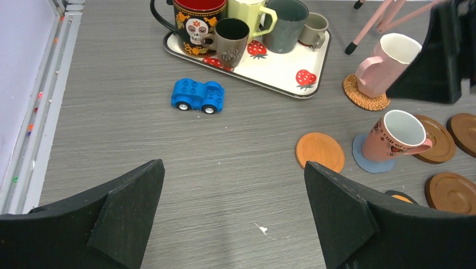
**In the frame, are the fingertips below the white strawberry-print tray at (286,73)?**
Yes.

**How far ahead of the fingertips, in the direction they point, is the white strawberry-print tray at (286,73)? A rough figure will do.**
369 mm more.

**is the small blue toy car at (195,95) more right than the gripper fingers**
no

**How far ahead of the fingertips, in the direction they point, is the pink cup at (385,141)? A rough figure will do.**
156 mm forward.

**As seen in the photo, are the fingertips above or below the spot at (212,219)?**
In the photo, the fingertips are above the spot at (212,219).

